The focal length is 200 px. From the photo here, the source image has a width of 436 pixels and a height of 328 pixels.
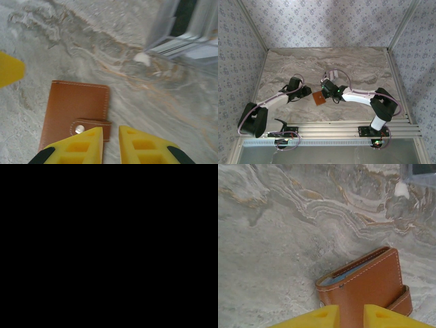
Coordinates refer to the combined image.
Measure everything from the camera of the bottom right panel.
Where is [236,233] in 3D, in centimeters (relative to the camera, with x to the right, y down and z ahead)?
(-5.0, -0.7, 11.6)

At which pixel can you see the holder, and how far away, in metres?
(369, 282), 0.146 metres

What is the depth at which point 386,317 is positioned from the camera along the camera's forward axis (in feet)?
0.24

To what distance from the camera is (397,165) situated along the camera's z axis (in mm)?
176

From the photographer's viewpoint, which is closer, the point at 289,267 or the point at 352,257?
the point at 289,267

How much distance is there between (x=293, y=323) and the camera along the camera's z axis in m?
0.07

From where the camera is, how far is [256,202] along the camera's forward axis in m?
0.12

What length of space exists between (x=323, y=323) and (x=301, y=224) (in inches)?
3.00

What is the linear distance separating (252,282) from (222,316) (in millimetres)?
23

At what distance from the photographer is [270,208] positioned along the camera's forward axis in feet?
0.41

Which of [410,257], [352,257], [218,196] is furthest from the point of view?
[410,257]

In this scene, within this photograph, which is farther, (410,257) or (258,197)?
(410,257)

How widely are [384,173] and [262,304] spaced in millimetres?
138

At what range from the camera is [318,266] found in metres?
0.14

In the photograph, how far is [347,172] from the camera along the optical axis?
0.490ft

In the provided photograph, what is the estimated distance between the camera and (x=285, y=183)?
12.7 centimetres

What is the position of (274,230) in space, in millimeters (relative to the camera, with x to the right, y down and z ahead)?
(-31, -9, 126)

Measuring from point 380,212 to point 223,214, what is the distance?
0.12m
